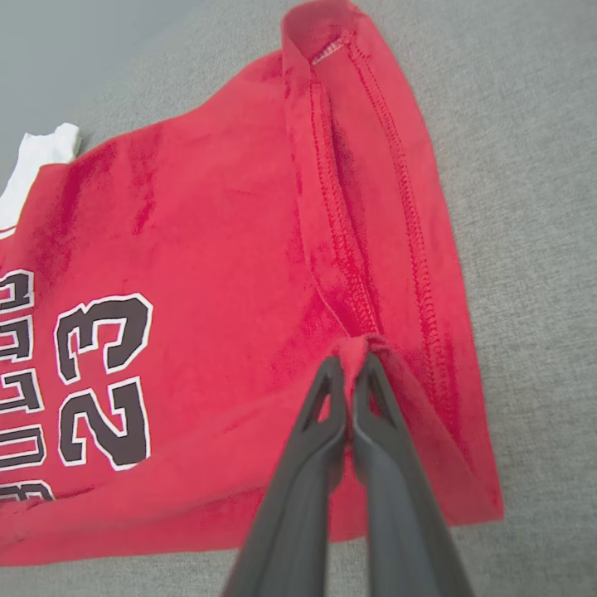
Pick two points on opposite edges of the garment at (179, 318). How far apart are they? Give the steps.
Physical span ≈ 21.2 cm
Opposite edges: (159, 123), (203, 548)
Apparent span = √((203 - 159)² + (548 - 123)²) = 427 px
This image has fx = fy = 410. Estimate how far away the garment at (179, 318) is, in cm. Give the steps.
Depth = focal length × physical span / apparent span = 410 × 21.2 / 427 = 20.4 cm
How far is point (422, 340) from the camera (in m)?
0.141
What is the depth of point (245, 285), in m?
0.179
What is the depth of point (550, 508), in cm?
12.1
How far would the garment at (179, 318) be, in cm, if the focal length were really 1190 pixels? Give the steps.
Depth = focal length × physical span / apparent span = 1190 × 21.2 / 427 = 59.1 cm
